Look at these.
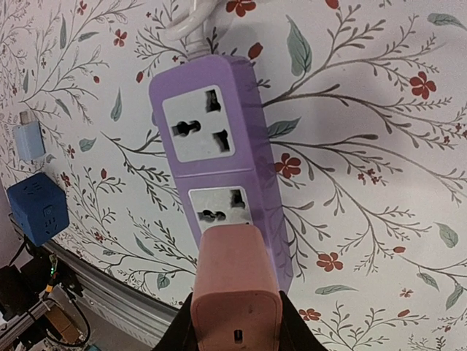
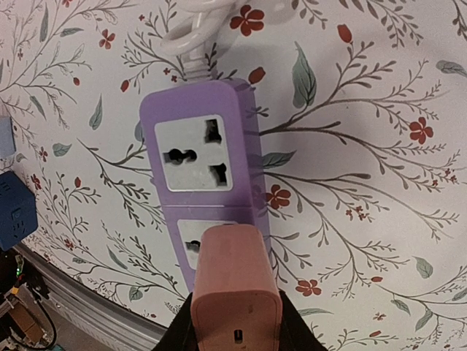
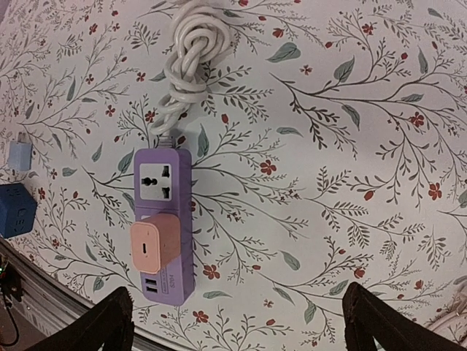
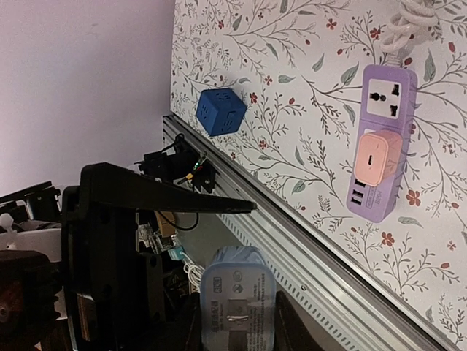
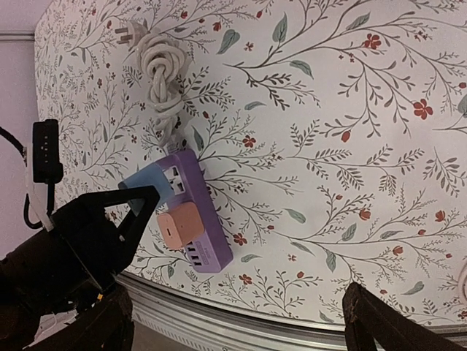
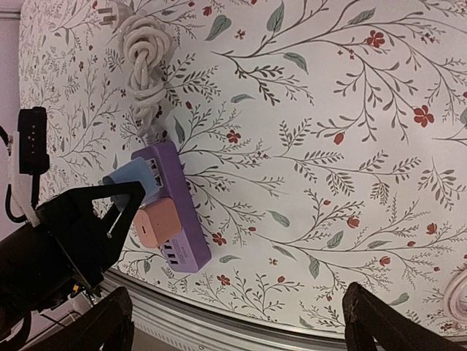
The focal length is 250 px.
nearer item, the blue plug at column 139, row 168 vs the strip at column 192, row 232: The blue plug
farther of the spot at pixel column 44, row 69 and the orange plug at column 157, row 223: The spot at pixel column 44, row 69
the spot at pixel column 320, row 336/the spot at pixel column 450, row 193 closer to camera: The spot at pixel column 450, row 193
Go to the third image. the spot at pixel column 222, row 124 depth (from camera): 239 mm
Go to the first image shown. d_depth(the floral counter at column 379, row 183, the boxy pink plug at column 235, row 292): 60 mm
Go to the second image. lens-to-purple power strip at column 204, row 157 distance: 106 mm
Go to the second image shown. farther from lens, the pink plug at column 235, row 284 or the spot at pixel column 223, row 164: The spot at pixel column 223, row 164
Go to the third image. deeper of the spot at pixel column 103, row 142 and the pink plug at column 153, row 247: The spot at pixel column 103, row 142
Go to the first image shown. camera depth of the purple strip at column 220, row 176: 123 mm
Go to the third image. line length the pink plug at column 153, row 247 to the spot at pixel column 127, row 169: 118 mm
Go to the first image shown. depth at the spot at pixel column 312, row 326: 184 mm
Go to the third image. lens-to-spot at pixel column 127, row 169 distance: 262 mm
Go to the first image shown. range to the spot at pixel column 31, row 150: 224 mm
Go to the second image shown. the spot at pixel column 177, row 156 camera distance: 113 mm
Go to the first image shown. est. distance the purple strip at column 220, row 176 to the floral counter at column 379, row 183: 88 mm
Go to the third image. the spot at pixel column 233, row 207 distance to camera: 240 mm
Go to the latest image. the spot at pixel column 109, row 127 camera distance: 330 mm
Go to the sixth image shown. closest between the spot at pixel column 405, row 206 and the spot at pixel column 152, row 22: The spot at pixel column 405, row 206
